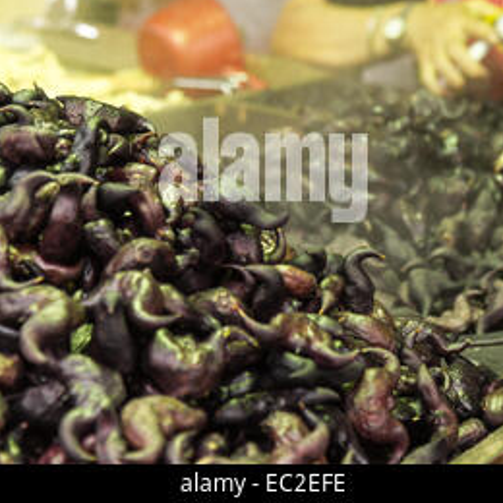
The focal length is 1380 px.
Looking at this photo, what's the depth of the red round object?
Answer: Roughly 5.5 ft.
